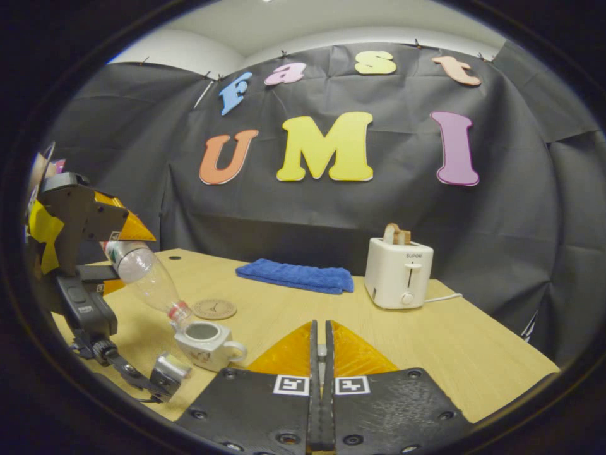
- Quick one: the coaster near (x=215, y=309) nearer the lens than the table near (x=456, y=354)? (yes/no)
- No
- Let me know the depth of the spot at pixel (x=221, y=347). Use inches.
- Approx. 6.9 in
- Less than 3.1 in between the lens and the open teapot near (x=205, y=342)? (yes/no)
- No
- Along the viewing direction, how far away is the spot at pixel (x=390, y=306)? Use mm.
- Approx. 384 mm
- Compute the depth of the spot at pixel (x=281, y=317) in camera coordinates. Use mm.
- Approx. 360 mm
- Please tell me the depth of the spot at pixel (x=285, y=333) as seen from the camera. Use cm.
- Approx. 30.0 cm
